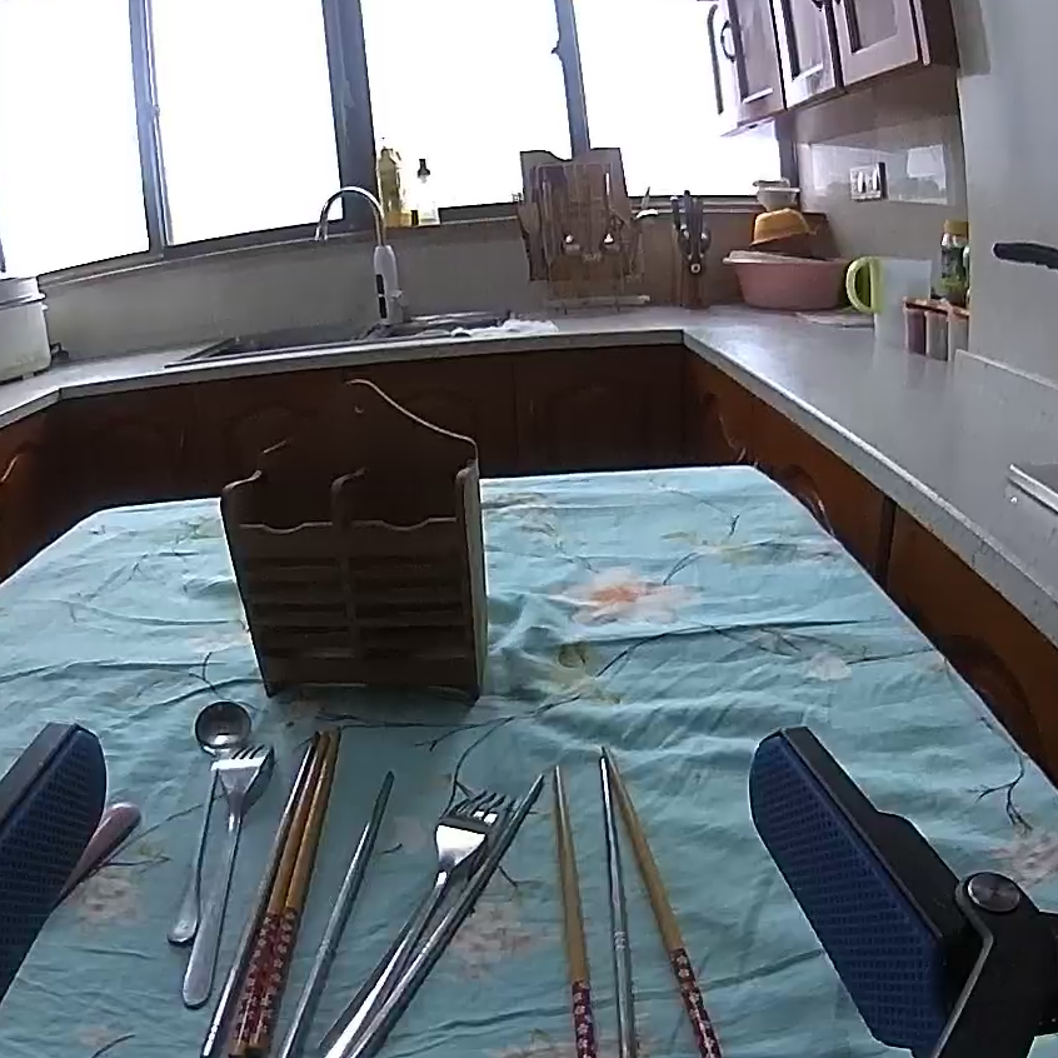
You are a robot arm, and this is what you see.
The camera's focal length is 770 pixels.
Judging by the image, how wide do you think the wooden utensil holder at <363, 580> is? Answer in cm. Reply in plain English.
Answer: To fit around the wooden utensil holder at <363, 580>, the fingers should spread 14.4 centimetres.
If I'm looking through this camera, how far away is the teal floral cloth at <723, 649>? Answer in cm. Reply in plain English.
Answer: The camera sees the teal floral cloth at <723, 649> at a depth of 44.0 centimetres.
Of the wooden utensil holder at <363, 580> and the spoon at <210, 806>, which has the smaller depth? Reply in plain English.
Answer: In the depth comparison of the wooden utensil holder at <363, 580> and the spoon at <210, 806>, the closer one is the spoon.
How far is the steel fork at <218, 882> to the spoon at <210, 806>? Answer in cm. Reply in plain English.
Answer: Measured point to point, the steel fork at <218, 882> and the spoon at <210, 806> are 5.6 centimetres apart.
